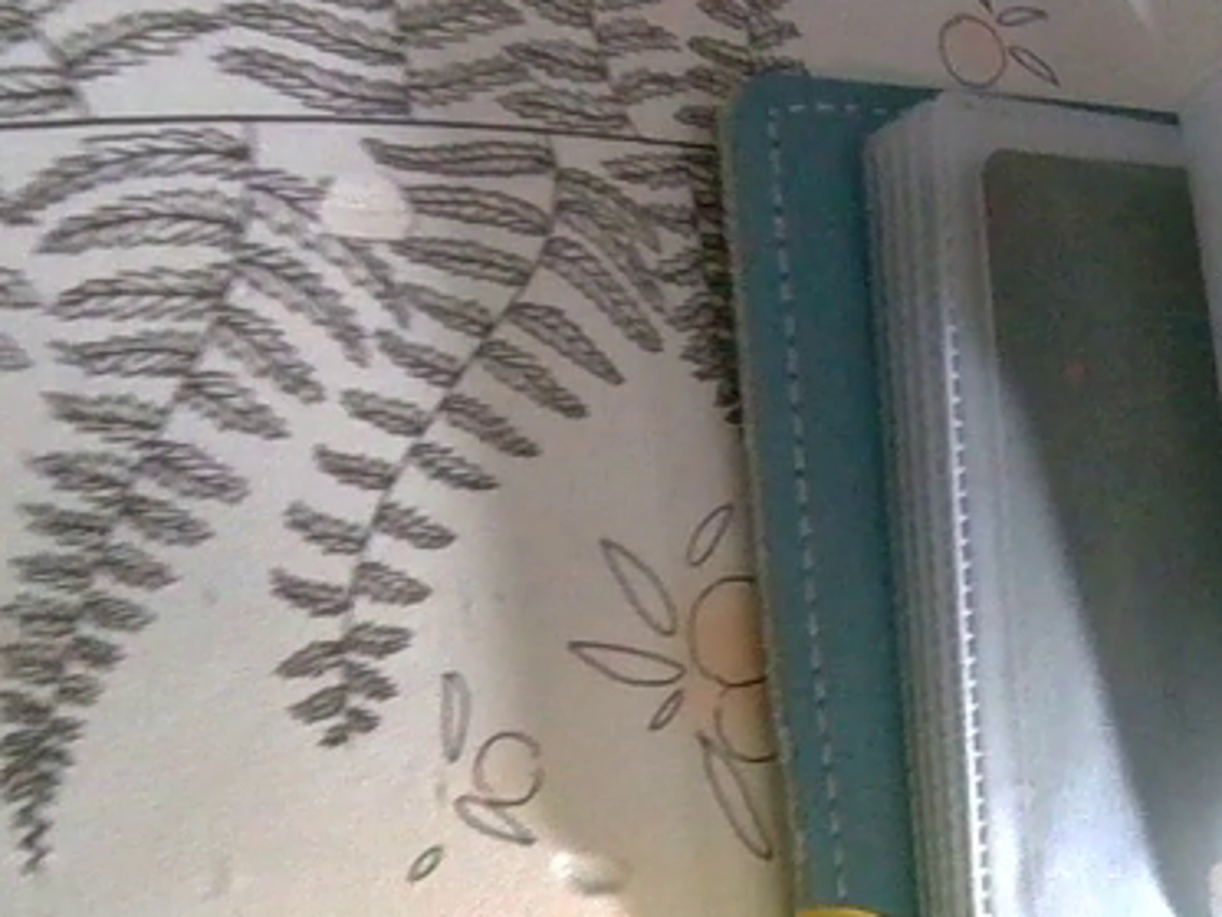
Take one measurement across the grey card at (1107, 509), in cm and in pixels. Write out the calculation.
Actual size ≈ 7.0 cm
Endpoints: (1058, 157), (1160, 887)
Size in the image = √((1160 - 1058)² + (887 - 157)²) = 737 px
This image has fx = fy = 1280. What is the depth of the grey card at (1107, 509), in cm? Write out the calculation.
Depth = focal length × actual size / size in the image = 1280 × 7.0 / 737 = 12.2 cm
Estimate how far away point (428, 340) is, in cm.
10.5
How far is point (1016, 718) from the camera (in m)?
0.115
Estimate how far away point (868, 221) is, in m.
0.117
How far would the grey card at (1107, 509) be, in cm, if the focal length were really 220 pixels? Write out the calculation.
Depth = focal length × actual size / size in the image = 220 × 7.0 / 737 = 2.1 cm
